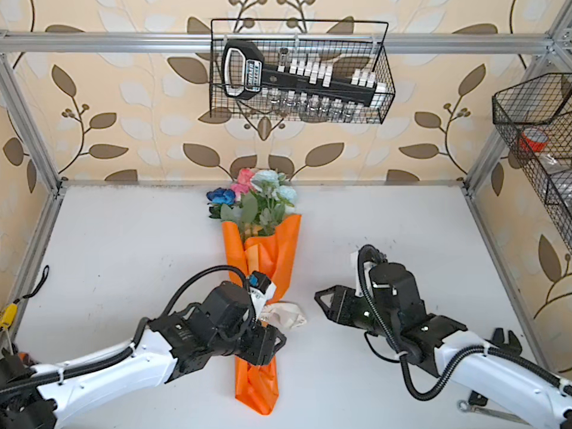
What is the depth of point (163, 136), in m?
1.148
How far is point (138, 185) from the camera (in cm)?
123.9
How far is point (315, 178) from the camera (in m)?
1.259
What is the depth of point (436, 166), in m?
1.225
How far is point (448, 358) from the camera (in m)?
0.585
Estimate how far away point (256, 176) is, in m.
1.153
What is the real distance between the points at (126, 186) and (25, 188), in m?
0.260
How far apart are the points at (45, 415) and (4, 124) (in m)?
0.851
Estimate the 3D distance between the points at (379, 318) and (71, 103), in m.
0.866
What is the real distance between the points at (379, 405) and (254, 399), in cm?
24.2
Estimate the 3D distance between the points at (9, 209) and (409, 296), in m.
0.916
